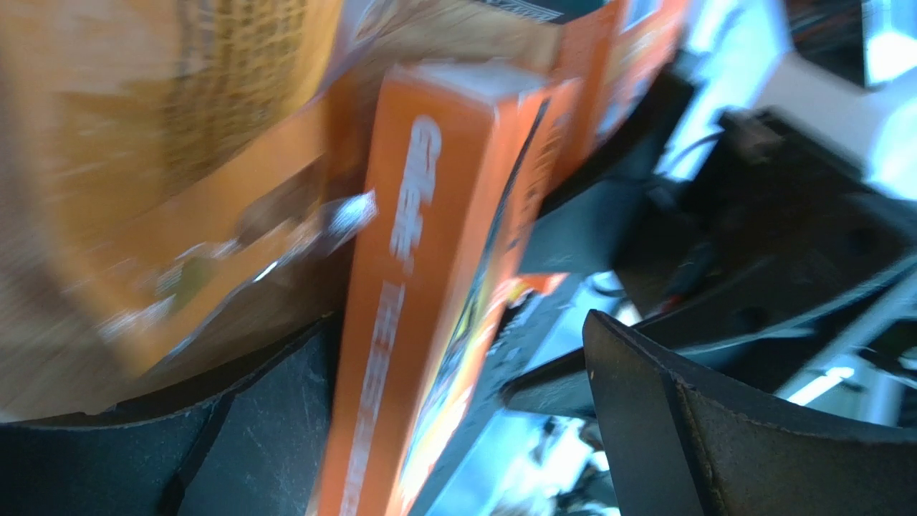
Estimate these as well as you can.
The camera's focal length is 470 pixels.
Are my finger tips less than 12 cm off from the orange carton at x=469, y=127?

Yep.

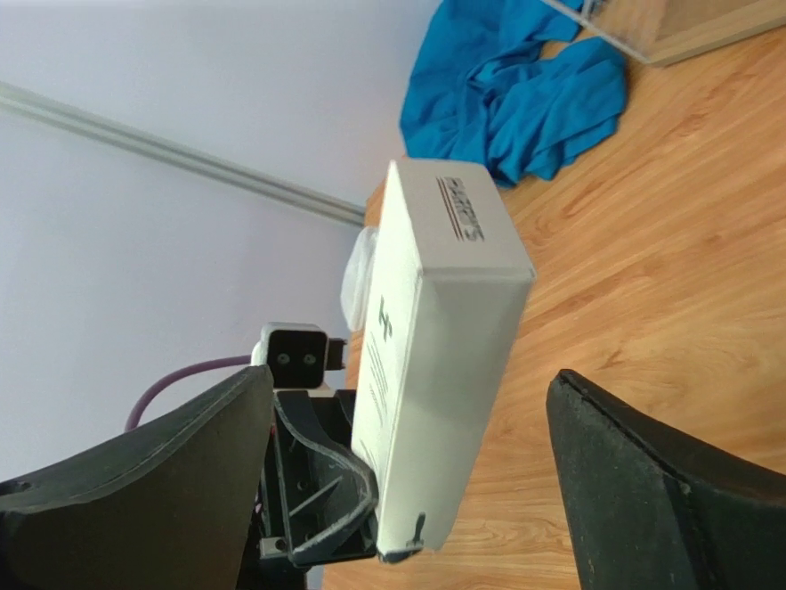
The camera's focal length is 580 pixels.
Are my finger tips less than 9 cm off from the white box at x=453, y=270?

Yep.

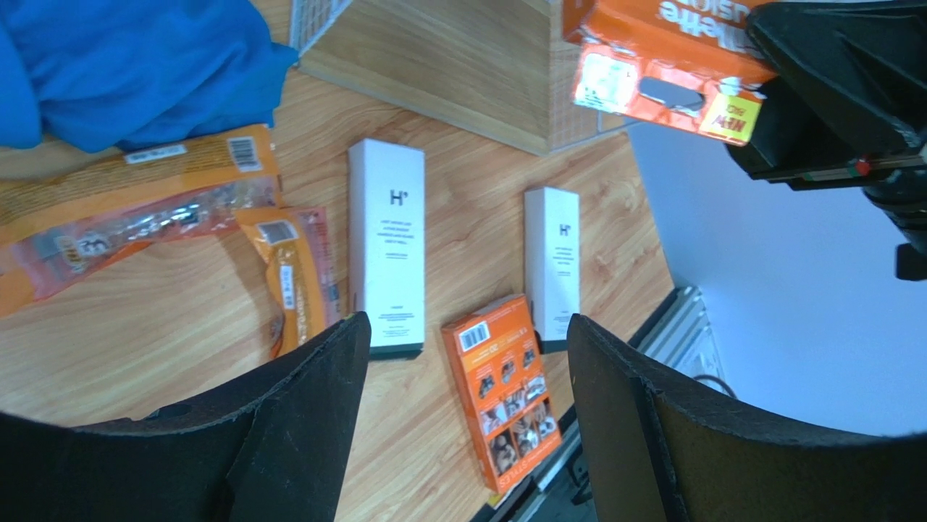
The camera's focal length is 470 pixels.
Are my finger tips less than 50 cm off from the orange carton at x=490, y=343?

Yep.

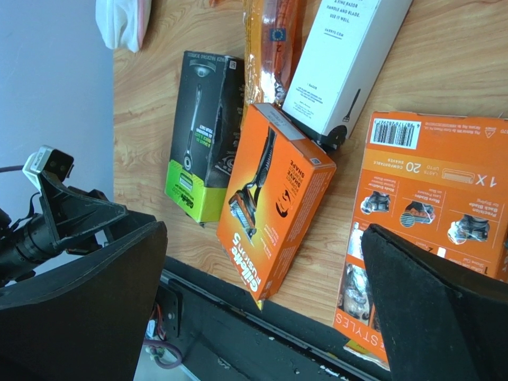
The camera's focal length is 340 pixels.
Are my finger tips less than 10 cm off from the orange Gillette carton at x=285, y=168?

Nope.

